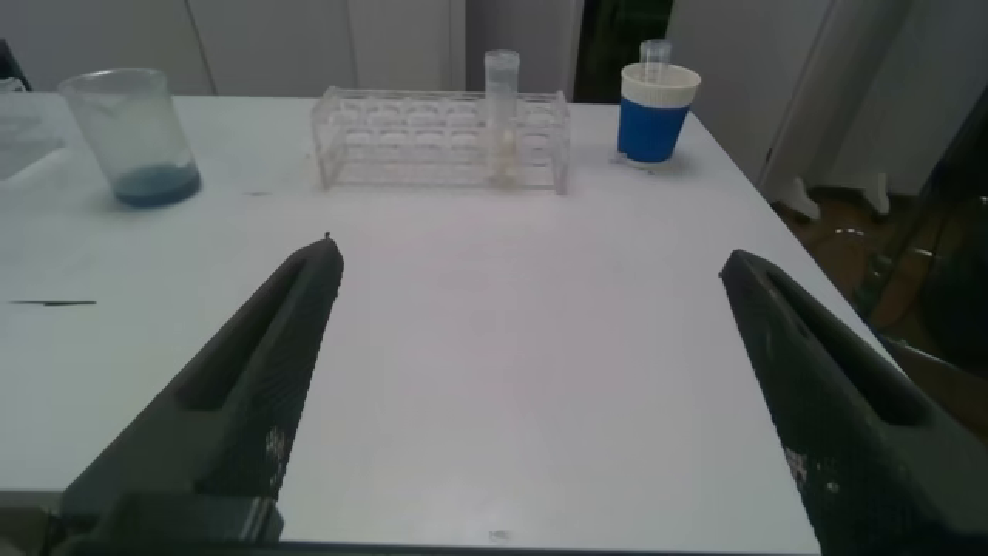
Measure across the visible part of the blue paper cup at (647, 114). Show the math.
Physical span ≈ 6.2 cm
Endpoints: (621, 113), (684, 117)
Span in pixels = √((684 - 621)² + (117 - 113)²) = 63 px
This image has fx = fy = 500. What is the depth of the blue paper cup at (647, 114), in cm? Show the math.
Distance = focal length · physical span / span in pixels = 500 · 6.2 / 63 = 49.2 cm
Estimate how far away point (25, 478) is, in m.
0.26
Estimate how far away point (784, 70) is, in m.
1.42
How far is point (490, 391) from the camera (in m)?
0.30
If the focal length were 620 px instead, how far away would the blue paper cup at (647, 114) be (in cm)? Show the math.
Distance = focal length · physical span / span in pixels = 620 · 6.2 / 63 = 61.0 cm
